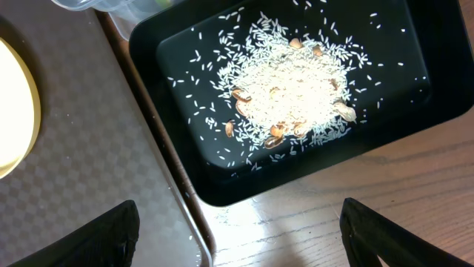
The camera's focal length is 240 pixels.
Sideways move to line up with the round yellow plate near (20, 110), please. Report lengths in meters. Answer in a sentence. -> The lateral shift required before the jaws line up with the round yellow plate near (20, 110) is 0.242 m to the left.
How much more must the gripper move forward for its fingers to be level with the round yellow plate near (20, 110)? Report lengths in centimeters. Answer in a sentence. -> For the fingertips to be even with the round yellow plate near (20, 110), the arm must advance 17.9 cm.
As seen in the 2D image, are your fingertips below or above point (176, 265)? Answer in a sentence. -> In the 2D image, the fingertips are above point (176, 265).
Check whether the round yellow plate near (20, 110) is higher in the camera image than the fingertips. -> Yes.
